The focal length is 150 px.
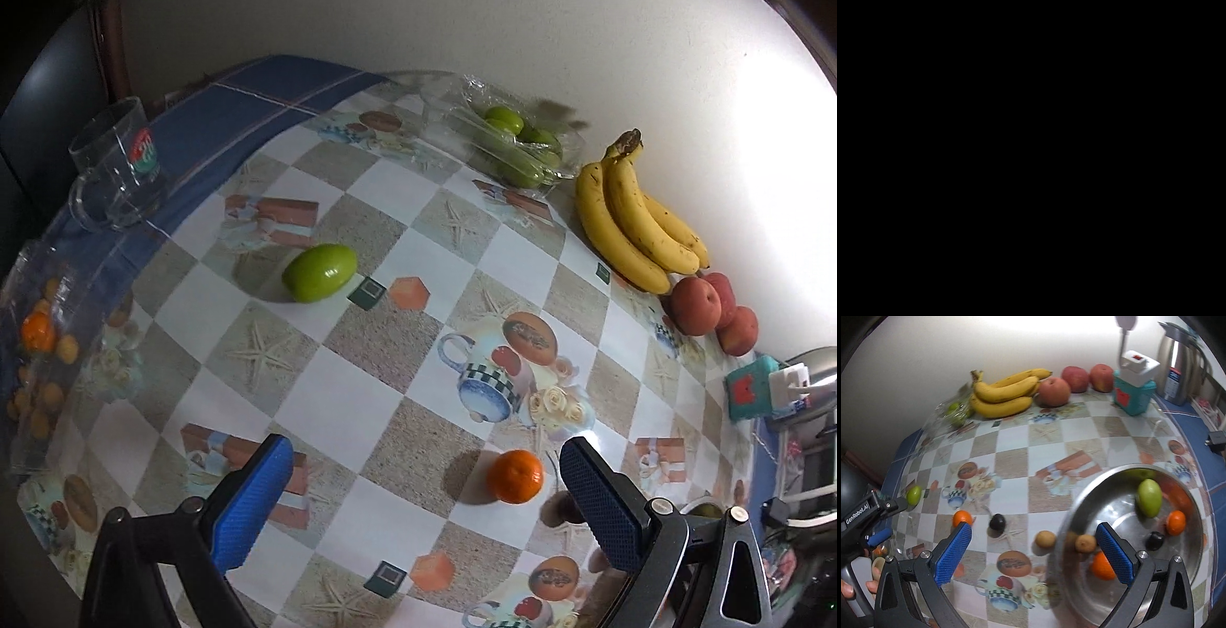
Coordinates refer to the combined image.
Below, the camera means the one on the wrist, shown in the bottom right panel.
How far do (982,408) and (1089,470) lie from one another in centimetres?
29.1

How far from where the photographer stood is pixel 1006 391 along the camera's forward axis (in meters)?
0.29

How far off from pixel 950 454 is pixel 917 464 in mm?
160

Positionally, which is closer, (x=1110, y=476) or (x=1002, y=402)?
(x=1110, y=476)

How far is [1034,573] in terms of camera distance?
0.572ft

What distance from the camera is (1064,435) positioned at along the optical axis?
26.3 centimetres

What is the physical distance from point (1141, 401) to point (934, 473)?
20.23 inches

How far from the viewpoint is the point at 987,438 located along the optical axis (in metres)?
0.31

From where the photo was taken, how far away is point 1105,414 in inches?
10.44

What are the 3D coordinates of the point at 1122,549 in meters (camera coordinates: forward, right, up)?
(0.069, 0.054, -0.041)

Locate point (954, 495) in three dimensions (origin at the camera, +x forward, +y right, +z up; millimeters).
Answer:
(268, -157, -29)

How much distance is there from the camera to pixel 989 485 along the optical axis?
0.839ft

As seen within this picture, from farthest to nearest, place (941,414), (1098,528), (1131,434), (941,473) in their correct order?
(941,414) > (941,473) > (1131,434) > (1098,528)

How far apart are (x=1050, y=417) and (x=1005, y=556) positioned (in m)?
0.28

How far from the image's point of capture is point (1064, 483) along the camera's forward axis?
0.22 metres

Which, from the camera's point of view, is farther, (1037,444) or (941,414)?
(941,414)

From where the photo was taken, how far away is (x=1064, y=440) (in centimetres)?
25.9

